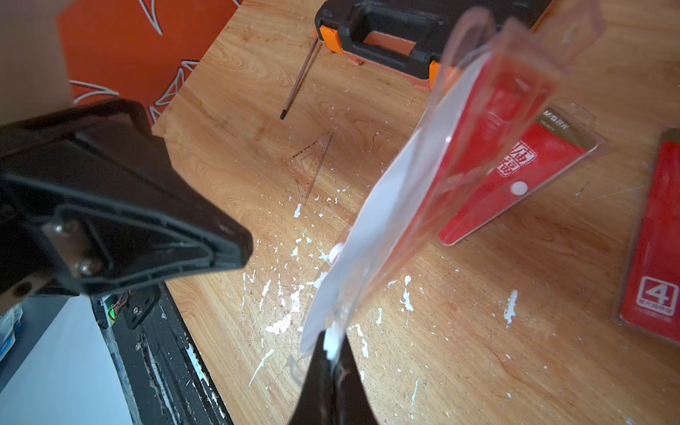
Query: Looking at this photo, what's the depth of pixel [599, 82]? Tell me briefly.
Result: The camera depth at pixel [599, 82] is 240 mm.
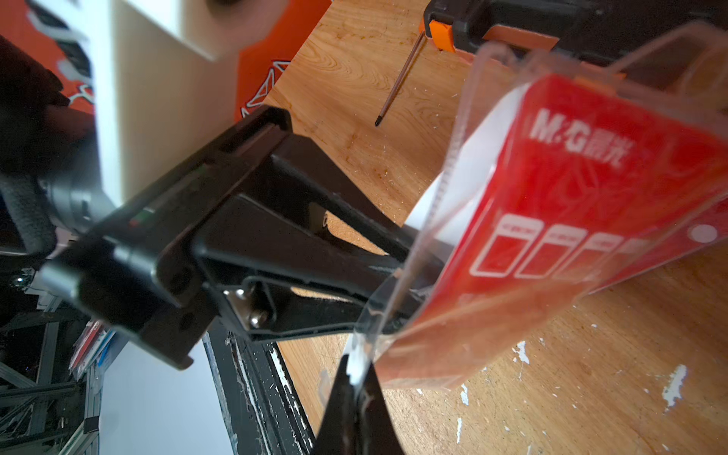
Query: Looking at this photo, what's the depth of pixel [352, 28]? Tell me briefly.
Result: The camera depth at pixel [352, 28] is 516 mm.
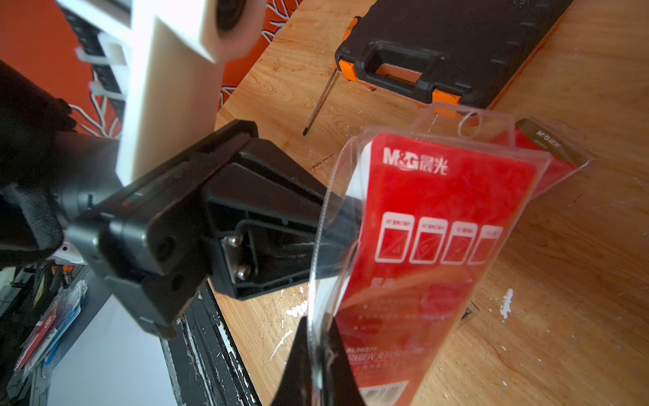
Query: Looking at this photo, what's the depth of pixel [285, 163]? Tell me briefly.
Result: The camera depth at pixel [285, 163] is 119 mm.
